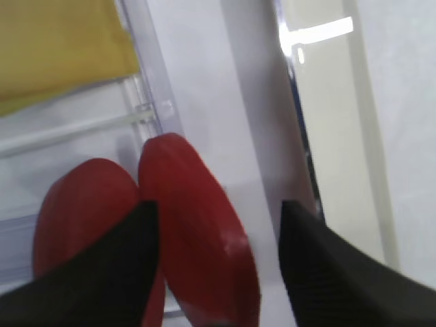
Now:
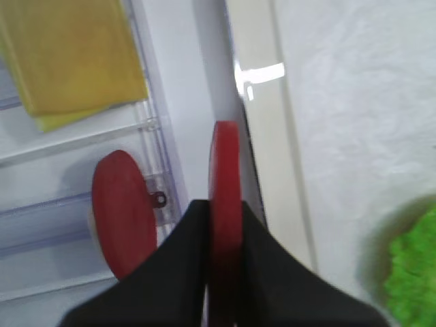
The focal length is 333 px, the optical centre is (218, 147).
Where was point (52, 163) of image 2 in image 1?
[10, 170]
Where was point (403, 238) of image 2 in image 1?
out of view
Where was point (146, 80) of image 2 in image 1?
[134, 44]
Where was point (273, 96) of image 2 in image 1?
[337, 66]
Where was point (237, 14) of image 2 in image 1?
out of view
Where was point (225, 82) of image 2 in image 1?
[259, 45]
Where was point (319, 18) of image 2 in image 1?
out of view
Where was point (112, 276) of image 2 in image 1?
hidden
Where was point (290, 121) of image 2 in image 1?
[363, 106]
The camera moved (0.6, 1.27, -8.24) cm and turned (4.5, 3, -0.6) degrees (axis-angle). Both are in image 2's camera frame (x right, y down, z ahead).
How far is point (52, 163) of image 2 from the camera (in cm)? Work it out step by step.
Same point in image 1: (10, 170)
Lens distortion: small
Corrected for the turn = (10, 170) rotated by (-4.5, -3, 0.6) degrees = (-17, 195)
Shift in x = -17 − 52 = -69 px
Pixels from centre = -17 − 218 = -235 px
Depth = (focal length × move right − pixels from centre × move ahead) ÷ shift = (333 × 0.6 − (-235) × (-8.24)) ÷ (-69) = (199.8 − 1936.4) ÷ (-69) = -1736.6 ÷ (-69) = 25.2 cm
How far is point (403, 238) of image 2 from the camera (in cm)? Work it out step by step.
Same point in image 1: out of view, so can't triangulate
Depth ≈ 22.4 cm
